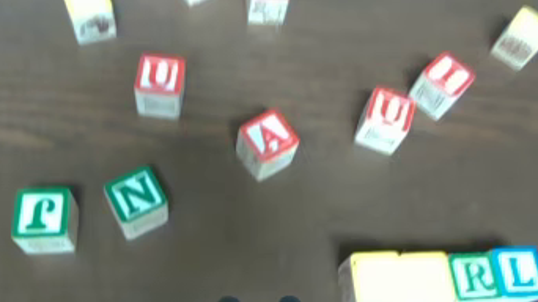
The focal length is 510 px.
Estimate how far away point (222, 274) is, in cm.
31.6
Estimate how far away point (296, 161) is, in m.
0.358
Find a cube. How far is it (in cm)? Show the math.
Pixel: (46, 216)
Endpoints: (44, 187), (44, 252)
Size in the image = 252 - 187 = 65 px
Actual size ~ 3.8 cm
Depth = focal length * actual size / size in the image = 510 * 3.8 / 65 = 29.8 cm
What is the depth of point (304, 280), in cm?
31.9
